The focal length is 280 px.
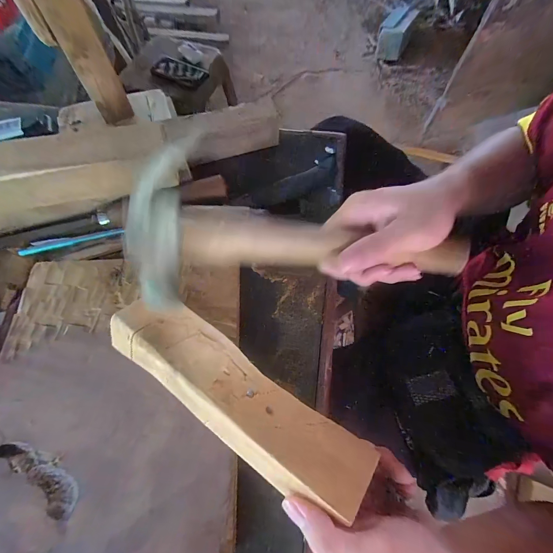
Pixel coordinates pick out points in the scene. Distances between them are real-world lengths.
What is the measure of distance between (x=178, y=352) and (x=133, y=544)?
15.3 centimetres

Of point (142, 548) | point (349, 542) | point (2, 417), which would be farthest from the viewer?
point (2, 417)

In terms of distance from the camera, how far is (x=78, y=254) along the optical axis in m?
0.33

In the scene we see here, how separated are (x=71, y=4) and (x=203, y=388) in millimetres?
360

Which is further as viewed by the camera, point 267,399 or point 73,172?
point 73,172

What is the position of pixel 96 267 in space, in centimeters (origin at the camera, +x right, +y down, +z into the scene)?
(-19.0, -0.9, 29.3)

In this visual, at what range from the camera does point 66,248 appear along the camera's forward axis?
0.33m

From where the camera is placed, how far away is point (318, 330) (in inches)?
12.14

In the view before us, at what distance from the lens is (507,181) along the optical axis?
32.8cm

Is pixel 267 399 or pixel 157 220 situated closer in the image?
pixel 157 220

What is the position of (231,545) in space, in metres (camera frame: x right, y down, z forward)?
(-0.034, 0.205, 0.212)

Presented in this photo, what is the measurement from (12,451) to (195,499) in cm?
16.0

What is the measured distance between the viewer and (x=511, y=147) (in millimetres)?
315

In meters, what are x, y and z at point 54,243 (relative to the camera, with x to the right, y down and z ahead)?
(-0.261, -0.038, 0.327)

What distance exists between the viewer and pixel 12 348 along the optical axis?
0.877ft

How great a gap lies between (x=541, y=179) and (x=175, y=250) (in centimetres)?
39.3

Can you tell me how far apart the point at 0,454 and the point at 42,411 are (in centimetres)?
4.0

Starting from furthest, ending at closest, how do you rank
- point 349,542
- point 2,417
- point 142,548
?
point 2,417 > point 142,548 > point 349,542

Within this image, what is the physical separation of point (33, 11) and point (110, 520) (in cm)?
44.0

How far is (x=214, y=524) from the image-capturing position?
0.712ft

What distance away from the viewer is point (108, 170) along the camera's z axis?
267mm

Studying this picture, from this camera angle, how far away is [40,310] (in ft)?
0.91
